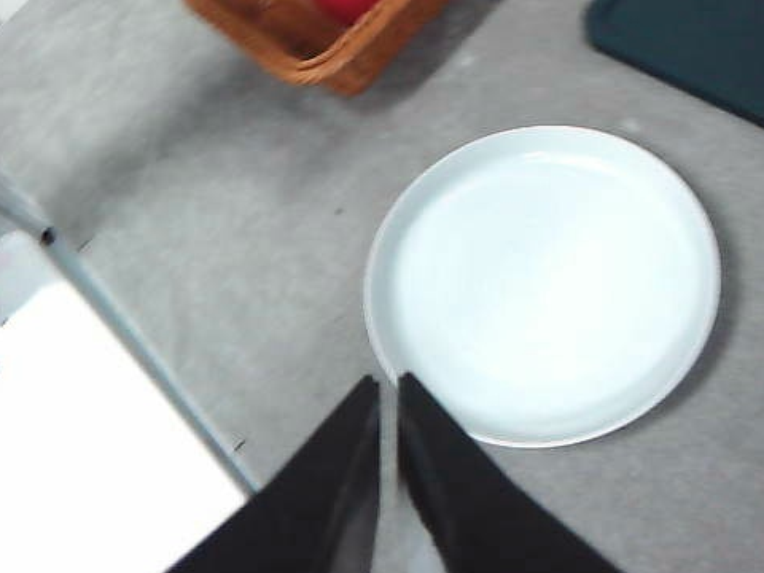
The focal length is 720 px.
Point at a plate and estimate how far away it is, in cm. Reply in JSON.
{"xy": [543, 268], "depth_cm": 39.7}
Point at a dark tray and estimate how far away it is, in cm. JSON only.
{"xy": [748, 3], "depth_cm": 42.5}
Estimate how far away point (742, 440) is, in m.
0.326
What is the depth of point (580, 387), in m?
0.360
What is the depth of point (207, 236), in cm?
50.3
